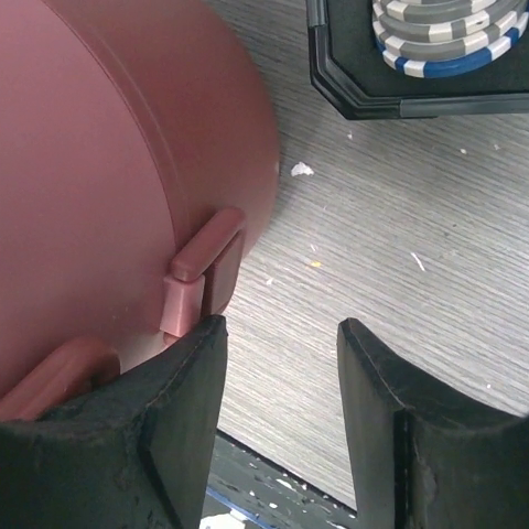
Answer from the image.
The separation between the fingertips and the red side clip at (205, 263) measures 3.3 centimeters.
